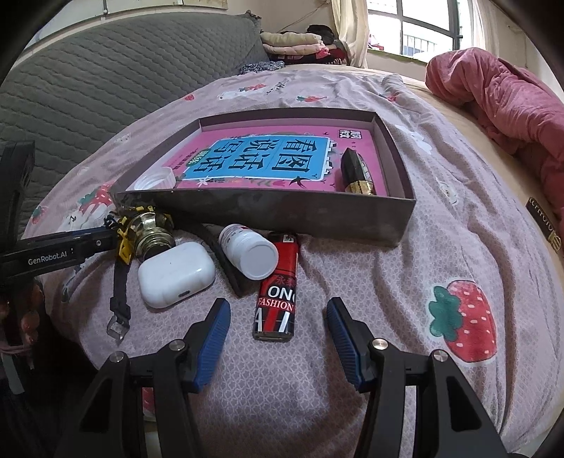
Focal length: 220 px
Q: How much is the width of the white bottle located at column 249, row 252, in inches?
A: 1.0 inches
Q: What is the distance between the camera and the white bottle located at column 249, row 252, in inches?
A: 5.0 inches
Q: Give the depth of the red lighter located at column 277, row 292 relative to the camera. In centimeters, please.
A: 12.7 centimeters
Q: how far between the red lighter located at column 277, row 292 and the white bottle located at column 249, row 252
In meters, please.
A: 0.029 meters
